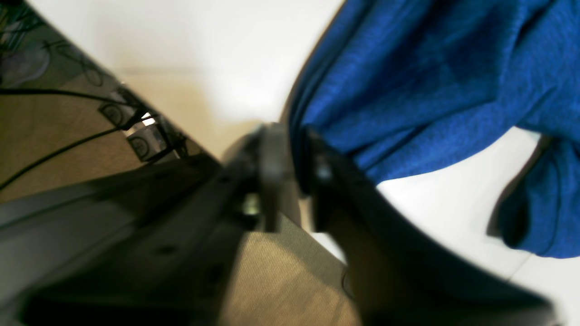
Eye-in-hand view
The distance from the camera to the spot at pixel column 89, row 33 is five inches.
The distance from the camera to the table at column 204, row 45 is five inches.
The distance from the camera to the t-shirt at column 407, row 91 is five inches.
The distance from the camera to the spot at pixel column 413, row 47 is five inches.
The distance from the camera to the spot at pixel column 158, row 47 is five inches.
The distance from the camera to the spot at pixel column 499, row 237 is six inches.
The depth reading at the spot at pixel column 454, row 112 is five inches.
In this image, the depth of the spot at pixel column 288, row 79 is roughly five inches.
